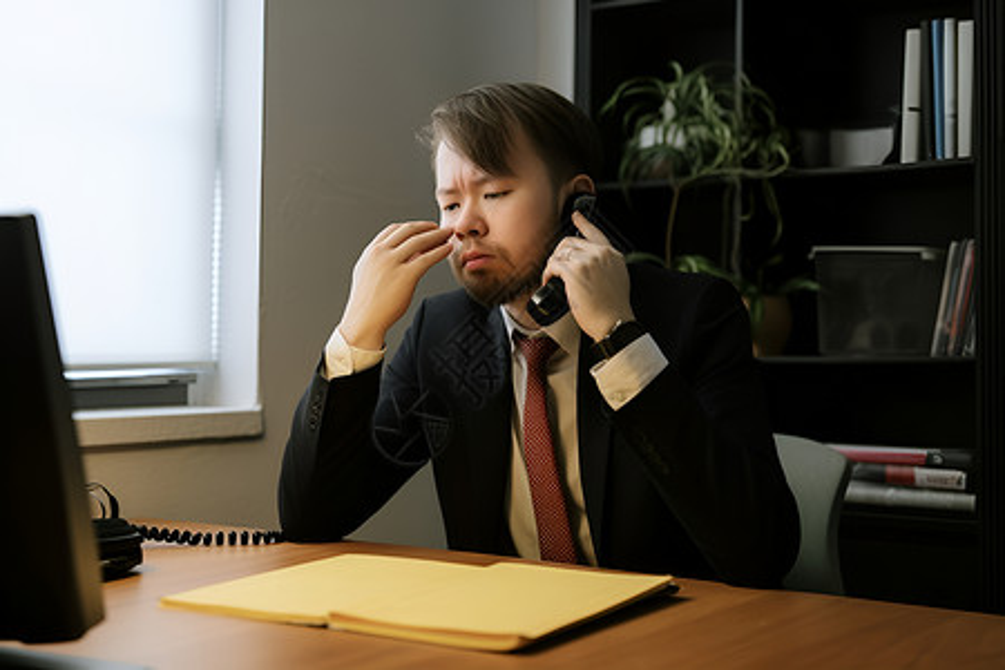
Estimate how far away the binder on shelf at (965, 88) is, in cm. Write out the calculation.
Opposite edges: (965, 19), (965, 157)
Physical span ≈ 32.8 cm
Span in the image = 157 - 19 = 138 px
Focal length ≈ 1110 px
Distance = focal length * physical span / span in the image = 1110 * 32.8 / 138 = 263.8 cm
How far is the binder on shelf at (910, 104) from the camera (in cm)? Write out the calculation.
Opposite edges: (912, 28), (910, 163)
Physical span ≈ 33.2 cm
Span in the image = sqrt((912 - 910)^2 + (163 - 28)^2) = 135 px
Distance = focal length * physical span / span in the image = 1110 * 33.2 / 135 = 273.0 cm
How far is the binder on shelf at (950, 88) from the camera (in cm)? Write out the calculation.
Opposite edges: (949, 18), (949, 158)
Physical span ≈ 33.6 cm
Span in the image = 158 - 18 = 140 px
Distance = focal length * physical span / span in the image = 1110 * 33.6 / 140 = 266.4 cm
